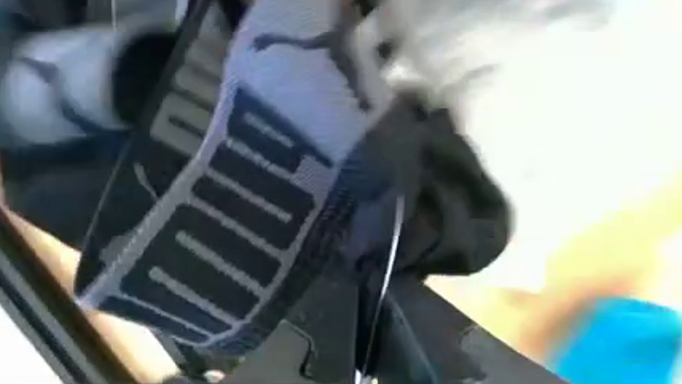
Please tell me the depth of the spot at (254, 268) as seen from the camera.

108 mm.

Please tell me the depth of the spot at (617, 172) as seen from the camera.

264 mm.

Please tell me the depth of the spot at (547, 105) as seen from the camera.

257 mm.

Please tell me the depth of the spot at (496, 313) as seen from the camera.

276 mm.

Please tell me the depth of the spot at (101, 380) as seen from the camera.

256 mm.

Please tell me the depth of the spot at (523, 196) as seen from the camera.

265 mm.

